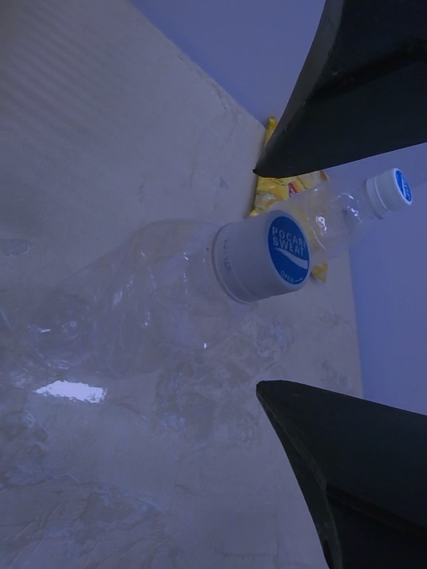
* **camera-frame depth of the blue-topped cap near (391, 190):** 10 in
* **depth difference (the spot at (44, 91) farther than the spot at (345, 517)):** 10 in
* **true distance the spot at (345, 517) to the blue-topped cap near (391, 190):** 9 in
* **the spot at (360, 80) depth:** 3 in
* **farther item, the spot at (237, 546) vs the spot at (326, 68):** The spot at (237, 546)
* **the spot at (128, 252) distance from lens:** 13 in
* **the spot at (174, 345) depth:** 13 in
